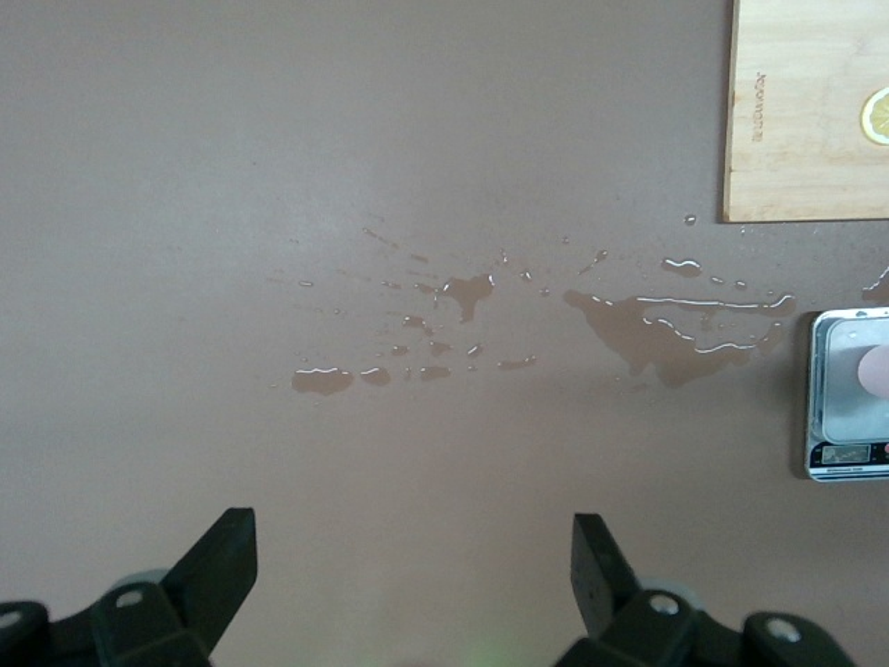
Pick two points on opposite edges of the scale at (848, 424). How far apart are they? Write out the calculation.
Real span ≈ 20.3 cm
Edge pixels: (847, 310), (847, 480)
Span in the image = 480 - 310 = 170 px
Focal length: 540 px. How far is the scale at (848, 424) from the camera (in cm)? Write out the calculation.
Depth = focal length · real span / span in the image = 540 · 20.3 / 170 = 64.5 cm
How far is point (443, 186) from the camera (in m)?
0.60
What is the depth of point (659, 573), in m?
0.68
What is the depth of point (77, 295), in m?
0.63
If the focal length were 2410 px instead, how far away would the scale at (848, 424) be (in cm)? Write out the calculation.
Depth = focal length · real span / span in the image = 2410 · 20.3 / 170 = 287.8 cm
